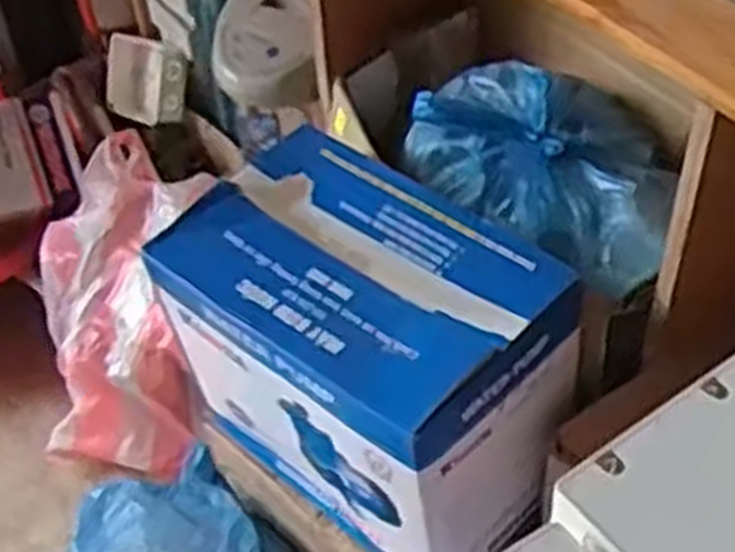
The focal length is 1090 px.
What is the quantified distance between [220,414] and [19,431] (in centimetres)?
42.0

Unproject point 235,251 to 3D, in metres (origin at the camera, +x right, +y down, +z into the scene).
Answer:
(-0.111, -0.019, 0.913)

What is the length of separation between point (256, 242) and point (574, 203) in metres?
0.29

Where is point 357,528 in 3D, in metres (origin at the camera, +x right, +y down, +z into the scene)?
(-0.010, 0.234, 0.986)

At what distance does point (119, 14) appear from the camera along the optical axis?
1.63 meters

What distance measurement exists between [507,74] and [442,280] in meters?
0.28

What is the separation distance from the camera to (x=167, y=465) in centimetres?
128.2

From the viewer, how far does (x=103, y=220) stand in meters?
1.31

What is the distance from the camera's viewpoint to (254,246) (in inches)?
36.08

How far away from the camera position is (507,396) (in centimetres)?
83.5

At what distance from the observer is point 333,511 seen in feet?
3.32

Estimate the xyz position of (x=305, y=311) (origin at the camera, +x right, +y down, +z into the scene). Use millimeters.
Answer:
(-49, 30, 867)

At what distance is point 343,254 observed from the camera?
90.0 centimetres

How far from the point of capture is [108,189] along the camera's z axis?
1342 millimetres

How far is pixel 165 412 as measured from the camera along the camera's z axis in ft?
3.99
